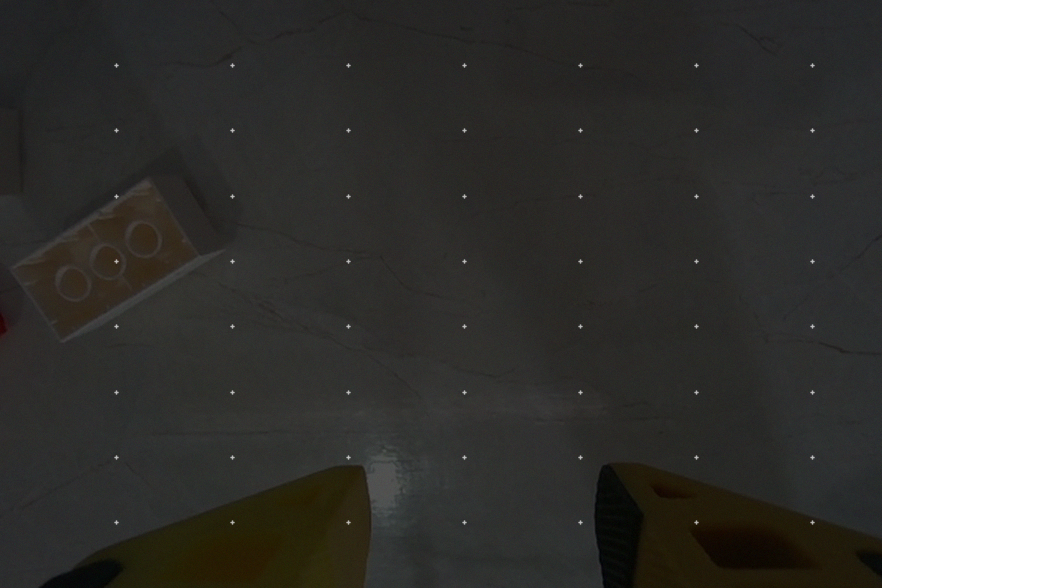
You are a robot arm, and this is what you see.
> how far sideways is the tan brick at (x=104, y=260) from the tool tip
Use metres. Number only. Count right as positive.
-0.13
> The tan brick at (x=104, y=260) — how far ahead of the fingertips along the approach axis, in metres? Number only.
0.12
